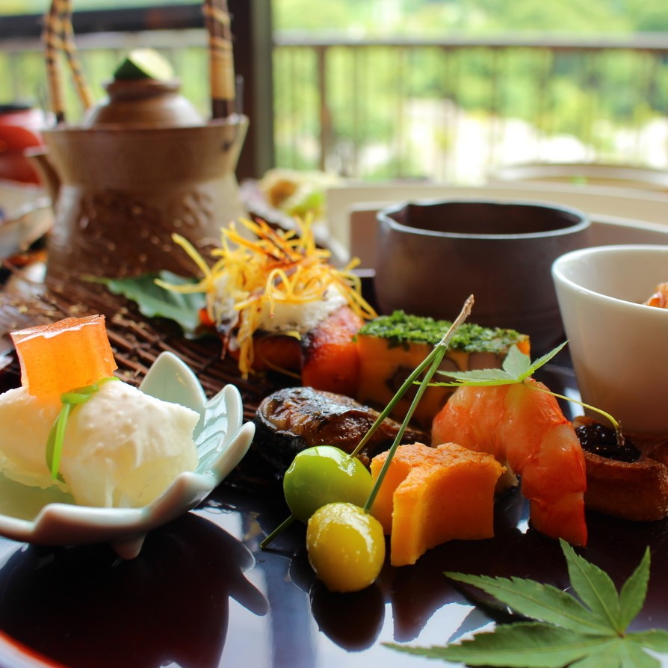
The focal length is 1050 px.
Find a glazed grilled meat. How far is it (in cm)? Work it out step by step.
Position in the image: (318, 426)
Edges: (255, 424), (427, 435)
Size in the image = √((427 − 255)² + (435 − 424)²) = 172 px
Real size ≈ 4.6 cm
Distance = focal length × real size ÷ size in the image = 1050 × 4.6 ÷ 172 = 28.1 cm
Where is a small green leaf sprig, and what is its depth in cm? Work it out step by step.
Position in the image: (518, 375)
Edges: (438, 372), (619, 424)
Size in the image = √((619 − 438)² + (424 − 372)²) = 188 px
Real size ≈ 4.8 cm
Distance = focal length × real size ÷ size in the image = 1050 × 4.8 ÷ 188 = 26.8 cm
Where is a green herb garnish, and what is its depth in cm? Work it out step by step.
Position in the image: (424, 384)
Edges: (364, 509), (471, 294)
Size in the image = √((471 − 364)² + (509 − 294)²) = 240 px
Real size ≈ 6.0 cm
Distance = focal length × real size ÷ size in the image = 1050 × 6.0 ÷ 240 = 26.2 cm
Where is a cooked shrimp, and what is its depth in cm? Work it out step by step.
Position in the image: (524, 449)
Edges: (466, 386), (586, 542)
Size in the image = √((586 − 466)² + (542 − 386)²) = 197 px
Real size ≈ 4.9 cm
Distance = focal length × real size ÷ size in the image = 1050 × 4.9 ÷ 197 = 26.1 cm
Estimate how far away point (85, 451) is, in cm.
24.7
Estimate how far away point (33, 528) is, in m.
0.231
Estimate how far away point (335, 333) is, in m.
0.335
